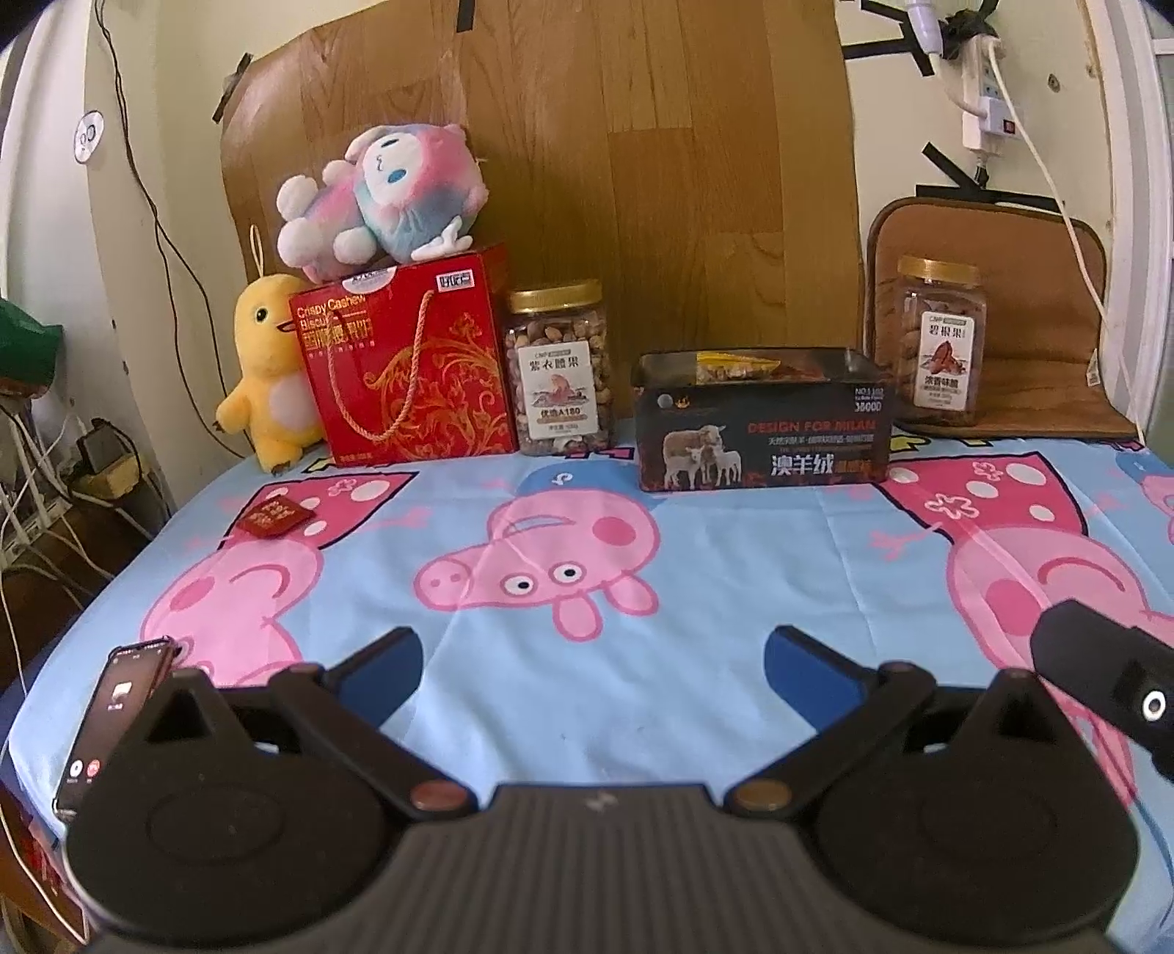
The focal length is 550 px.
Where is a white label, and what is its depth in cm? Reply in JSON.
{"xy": [556, 372], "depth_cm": 46.6}
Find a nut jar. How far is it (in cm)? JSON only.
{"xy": [556, 326], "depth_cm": 45.8}
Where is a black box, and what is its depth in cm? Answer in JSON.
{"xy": [813, 422], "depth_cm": 37.6}
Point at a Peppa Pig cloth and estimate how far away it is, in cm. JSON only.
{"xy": [593, 624], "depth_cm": 29.9}
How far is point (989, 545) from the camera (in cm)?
30.2
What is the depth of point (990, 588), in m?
0.271
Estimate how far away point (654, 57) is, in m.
0.413
